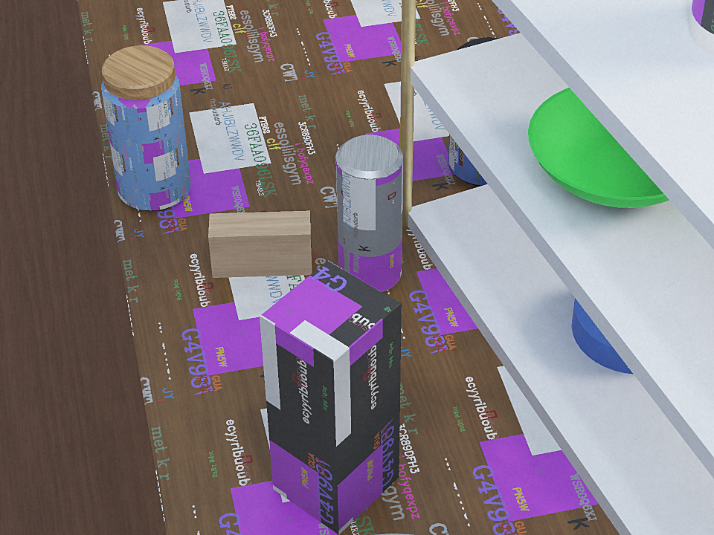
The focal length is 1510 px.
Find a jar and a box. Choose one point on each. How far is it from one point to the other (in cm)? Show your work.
Jar: at (146, 128), depth ~ 126.9 cm
Box: at (332, 394), depth ~ 98.1 cm
Difference across the image ~ 25.6 cm
Depth difference = 126.9 - 98.1 = 28.8 cm
Total distance = sqrt(difference across the image**2 + depth difference**2) = sqrt(25.6**2 + 28.8**2) = 38.5 cm
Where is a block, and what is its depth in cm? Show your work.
Position in the image: (260, 244)
Edges: (209, 245), (311, 242)
Apparent size = sqrt((311 - 209)**2 + (245 - 242)**2) = 102 px
Actual size ~ 8.4 cm
Depth = focal length * actual size / apparent size = 1510 * 8.4 / 102 = 124.4 cm
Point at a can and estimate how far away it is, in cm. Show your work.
Position in the image: (370, 209)
Edges: (337, 213), (401, 213)
Apparent size = 401 - 337 = 64 px
Actual size ~ 5.2 cm
Depth = focal length * actual size / apparent size = 1510 * 5.2 / 64 = 122.7 cm
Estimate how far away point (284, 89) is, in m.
1.467
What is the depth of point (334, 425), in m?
1.003
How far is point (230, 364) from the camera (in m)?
1.208
